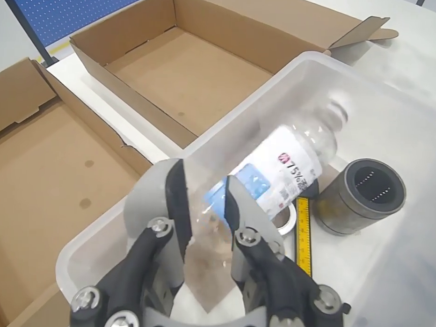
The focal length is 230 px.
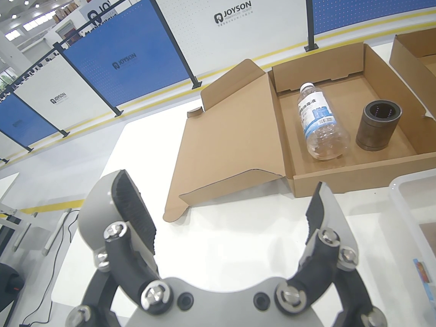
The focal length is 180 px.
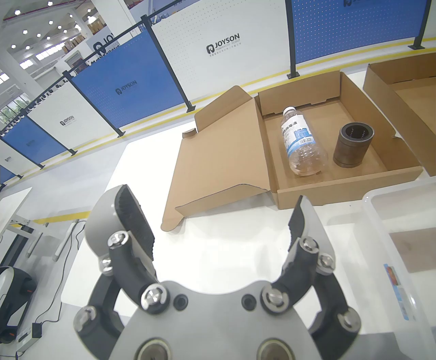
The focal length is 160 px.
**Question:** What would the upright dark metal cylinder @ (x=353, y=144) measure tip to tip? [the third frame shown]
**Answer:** Roughly 83 millimetres

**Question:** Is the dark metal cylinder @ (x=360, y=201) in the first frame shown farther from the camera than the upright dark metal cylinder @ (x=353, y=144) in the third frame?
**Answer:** Nope

